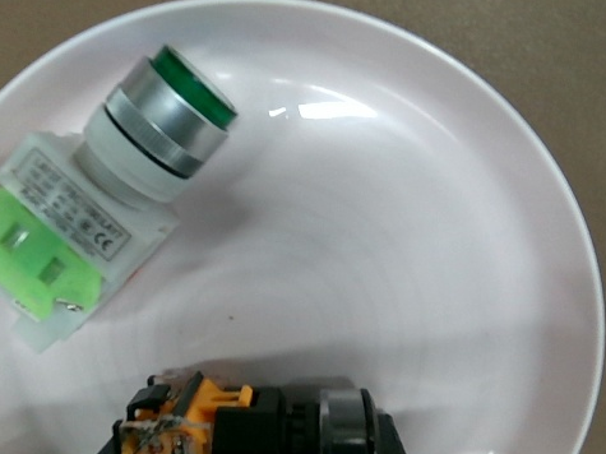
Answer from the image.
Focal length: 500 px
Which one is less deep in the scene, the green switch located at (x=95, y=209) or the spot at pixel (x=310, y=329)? green switch located at (x=95, y=209)
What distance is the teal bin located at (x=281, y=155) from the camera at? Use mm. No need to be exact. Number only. teal bin not found
